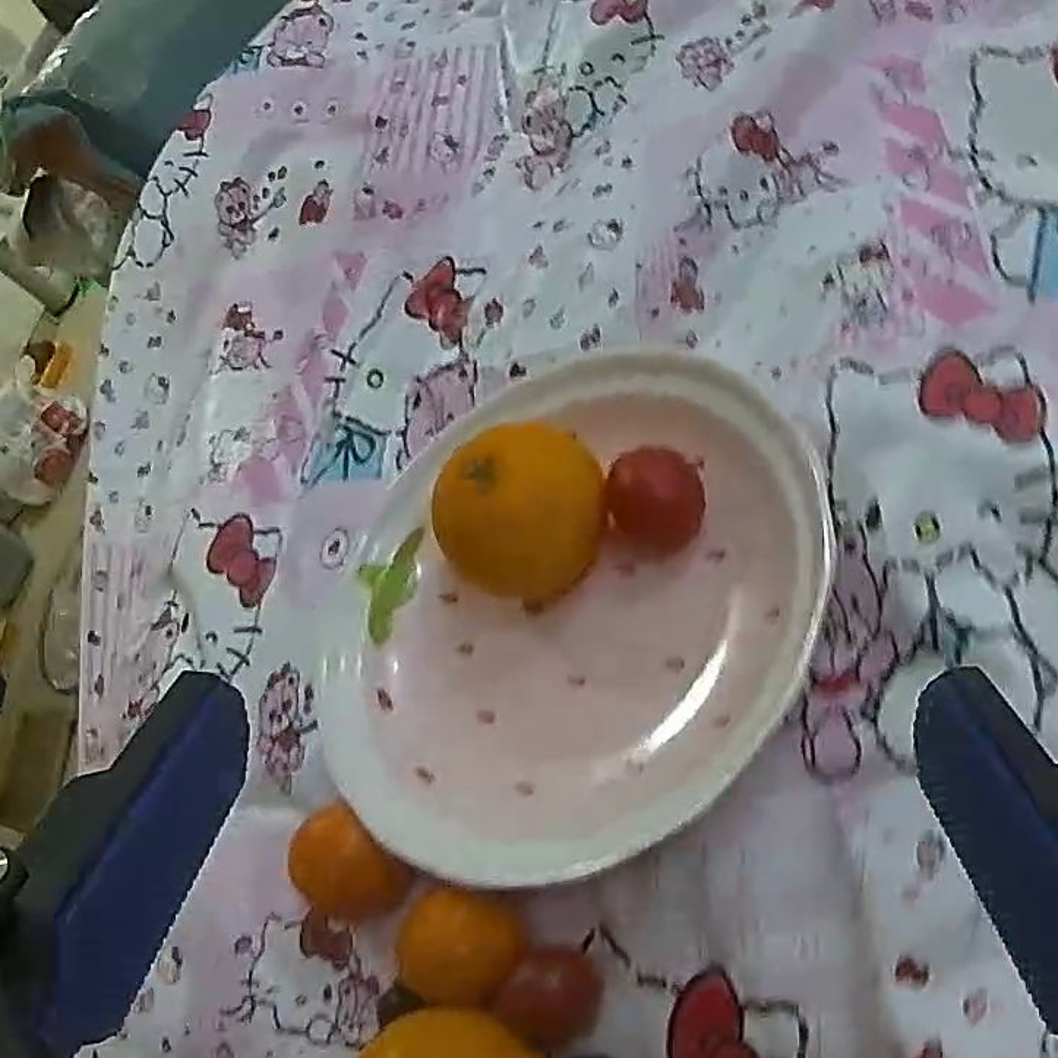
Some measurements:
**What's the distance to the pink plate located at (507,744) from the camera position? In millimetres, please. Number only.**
300

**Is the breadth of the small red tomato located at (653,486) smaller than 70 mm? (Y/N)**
Y

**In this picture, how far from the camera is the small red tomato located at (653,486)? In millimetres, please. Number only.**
300

